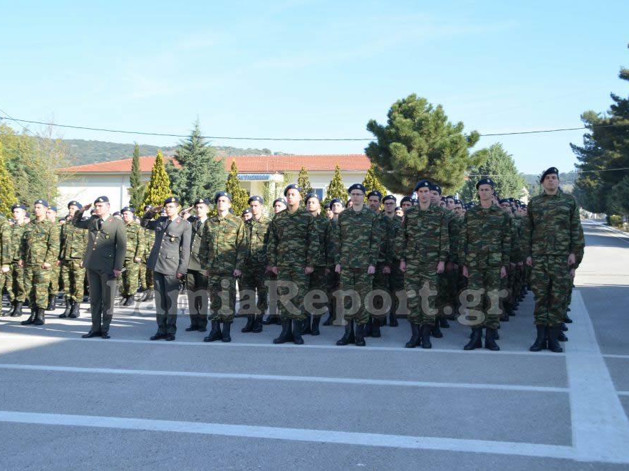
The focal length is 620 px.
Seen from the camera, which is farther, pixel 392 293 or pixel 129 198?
pixel 129 198

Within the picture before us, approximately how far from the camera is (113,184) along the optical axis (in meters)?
56.1

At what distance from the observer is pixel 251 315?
374 inches

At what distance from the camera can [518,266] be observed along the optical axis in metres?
10.8

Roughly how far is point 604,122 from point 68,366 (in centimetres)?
5735

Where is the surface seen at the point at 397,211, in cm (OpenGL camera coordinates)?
(141, 41, -1066)

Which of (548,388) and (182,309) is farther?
(182,309)

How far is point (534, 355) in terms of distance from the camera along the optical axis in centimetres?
739

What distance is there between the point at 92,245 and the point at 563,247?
622cm

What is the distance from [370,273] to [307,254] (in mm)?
923

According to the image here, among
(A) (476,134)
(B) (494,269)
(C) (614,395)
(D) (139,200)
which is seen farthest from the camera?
(D) (139,200)

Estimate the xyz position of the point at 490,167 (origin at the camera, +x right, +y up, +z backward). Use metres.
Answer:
(19.36, 7.49, -68.86)

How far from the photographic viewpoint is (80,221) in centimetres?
920

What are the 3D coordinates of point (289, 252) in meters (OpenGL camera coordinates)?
(-0.33, -0.22, -8.34)

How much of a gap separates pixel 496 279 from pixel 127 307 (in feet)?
24.4

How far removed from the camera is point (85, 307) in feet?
39.7

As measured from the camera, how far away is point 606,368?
6643 millimetres

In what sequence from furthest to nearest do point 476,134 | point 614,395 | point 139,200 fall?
point 139,200, point 476,134, point 614,395

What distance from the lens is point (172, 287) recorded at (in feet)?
28.9

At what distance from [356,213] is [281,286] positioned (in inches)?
55.1

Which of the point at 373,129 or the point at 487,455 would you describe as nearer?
the point at 487,455

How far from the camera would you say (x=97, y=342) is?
8.29 m

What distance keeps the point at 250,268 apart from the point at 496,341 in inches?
149
